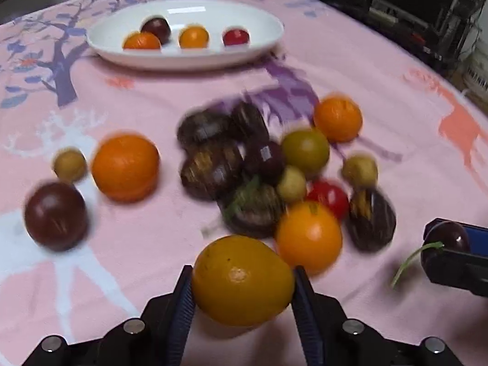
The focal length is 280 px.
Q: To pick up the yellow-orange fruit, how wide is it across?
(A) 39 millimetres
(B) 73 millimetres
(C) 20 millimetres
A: (A)
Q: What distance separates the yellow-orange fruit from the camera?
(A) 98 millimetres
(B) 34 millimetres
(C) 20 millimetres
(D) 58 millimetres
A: (A)
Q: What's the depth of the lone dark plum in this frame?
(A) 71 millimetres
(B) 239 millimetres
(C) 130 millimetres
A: (C)
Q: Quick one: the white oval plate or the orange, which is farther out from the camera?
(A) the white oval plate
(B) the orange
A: (A)
